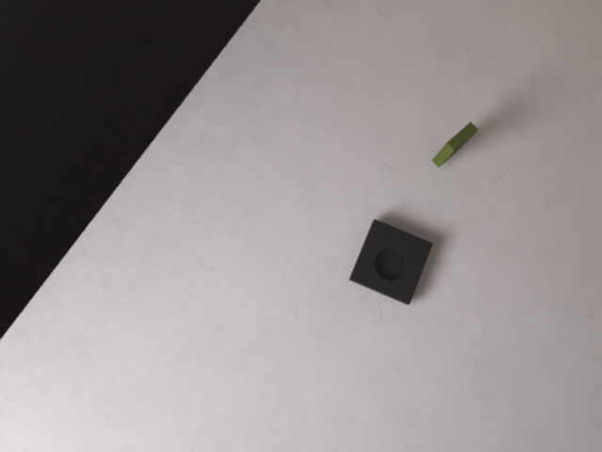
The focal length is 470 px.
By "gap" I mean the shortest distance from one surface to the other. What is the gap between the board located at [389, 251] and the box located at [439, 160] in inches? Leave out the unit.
3.5

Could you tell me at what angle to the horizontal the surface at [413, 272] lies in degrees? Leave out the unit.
0

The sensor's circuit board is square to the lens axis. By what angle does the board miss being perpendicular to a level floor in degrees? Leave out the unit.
79

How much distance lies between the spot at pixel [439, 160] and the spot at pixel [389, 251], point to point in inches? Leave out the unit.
4.7

